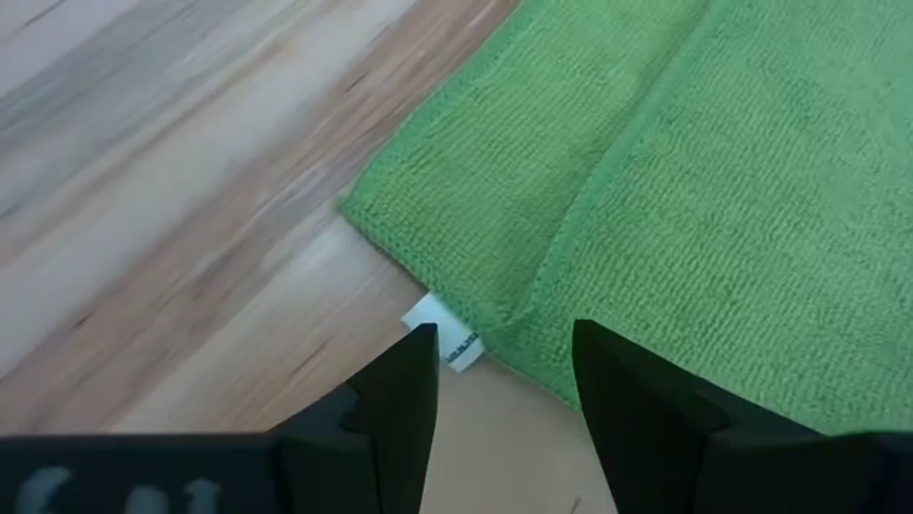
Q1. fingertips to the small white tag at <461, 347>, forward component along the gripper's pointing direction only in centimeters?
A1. 1.0cm

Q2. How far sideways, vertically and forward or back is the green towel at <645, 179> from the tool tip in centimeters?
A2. right by 4.4cm, up by 3.2cm, forward by 3.9cm

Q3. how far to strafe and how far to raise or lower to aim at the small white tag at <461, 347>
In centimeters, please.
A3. left by 1.0cm, down by 0.7cm

